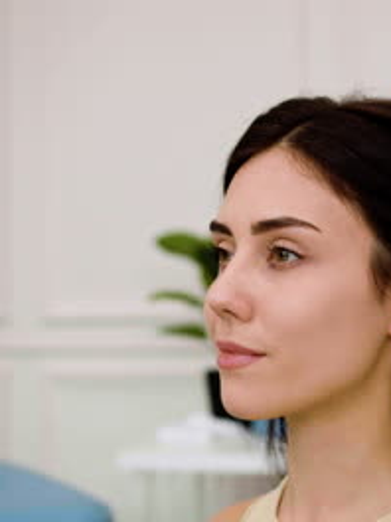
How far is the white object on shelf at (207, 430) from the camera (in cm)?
282.2
